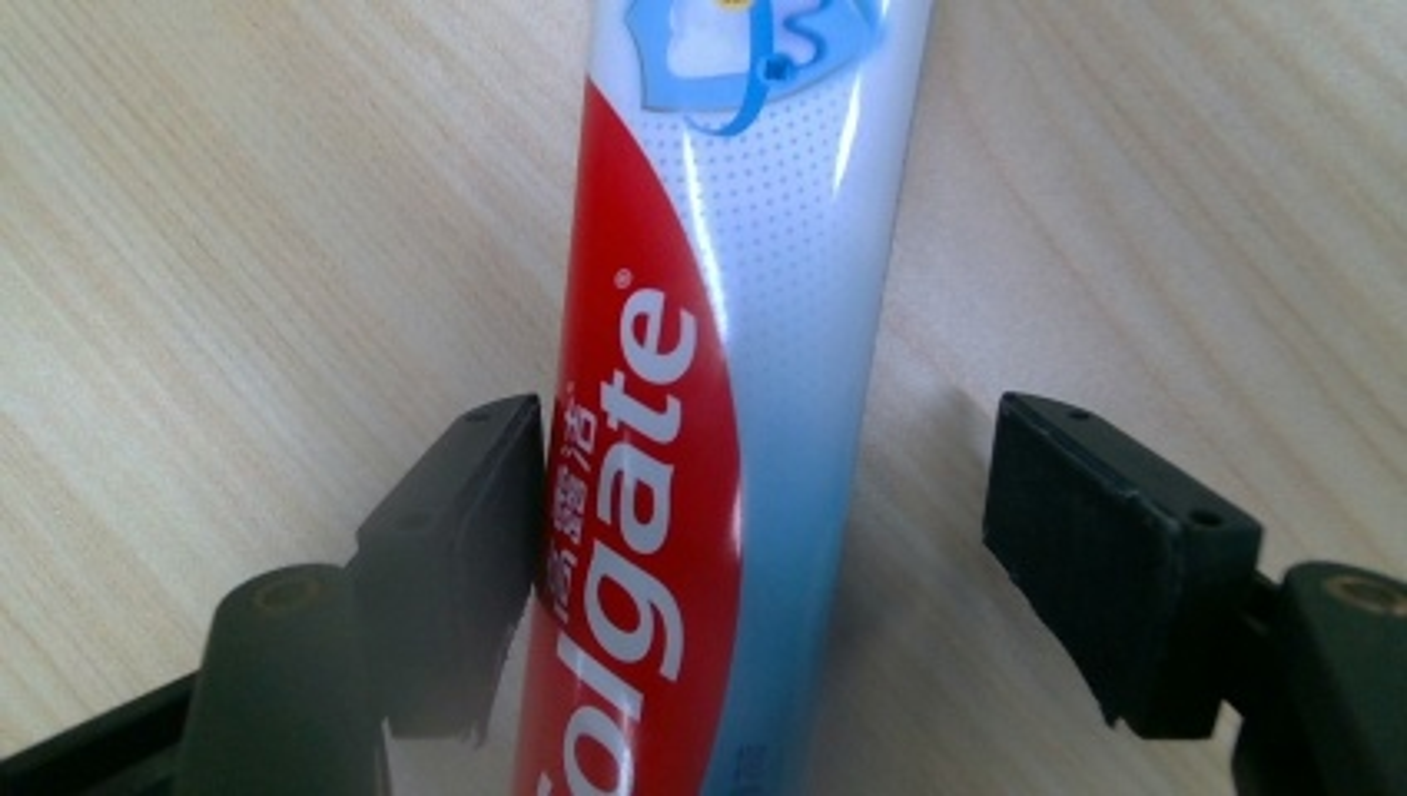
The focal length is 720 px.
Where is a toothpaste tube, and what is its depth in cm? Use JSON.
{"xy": [748, 91], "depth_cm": 8.8}
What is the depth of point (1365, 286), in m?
0.111
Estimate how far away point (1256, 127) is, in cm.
11.0
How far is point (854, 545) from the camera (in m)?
0.116
